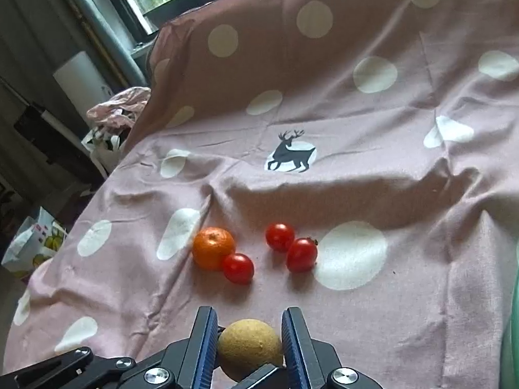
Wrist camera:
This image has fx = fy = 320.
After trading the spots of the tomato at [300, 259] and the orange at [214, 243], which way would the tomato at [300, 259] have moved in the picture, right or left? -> Left.
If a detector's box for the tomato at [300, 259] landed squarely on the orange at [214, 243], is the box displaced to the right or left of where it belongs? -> Left.
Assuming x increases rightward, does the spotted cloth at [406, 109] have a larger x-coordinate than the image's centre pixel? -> Yes.
